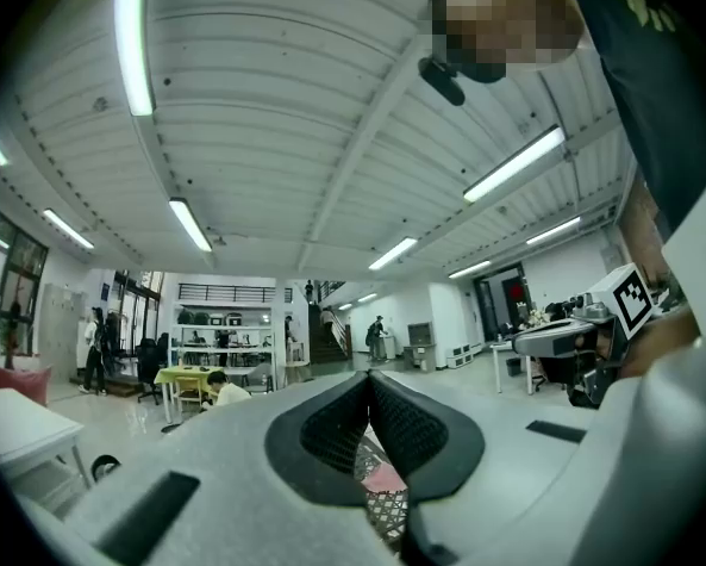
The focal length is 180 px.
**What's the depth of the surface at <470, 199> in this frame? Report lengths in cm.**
171.1 cm

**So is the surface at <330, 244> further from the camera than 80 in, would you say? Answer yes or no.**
yes

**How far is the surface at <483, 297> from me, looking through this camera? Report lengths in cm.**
510.6 cm

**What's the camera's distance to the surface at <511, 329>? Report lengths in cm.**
251.2 cm

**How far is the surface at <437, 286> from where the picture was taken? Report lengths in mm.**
4784 mm

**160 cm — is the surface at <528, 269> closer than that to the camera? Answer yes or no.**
no

